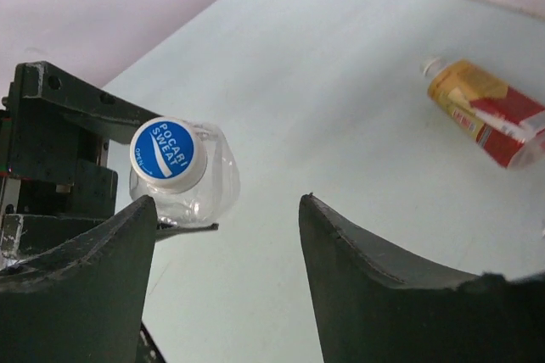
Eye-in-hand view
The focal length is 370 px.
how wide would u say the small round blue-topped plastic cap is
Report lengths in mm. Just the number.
32
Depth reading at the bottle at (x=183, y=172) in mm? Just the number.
146
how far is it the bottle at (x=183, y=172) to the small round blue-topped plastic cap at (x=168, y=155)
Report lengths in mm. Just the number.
9
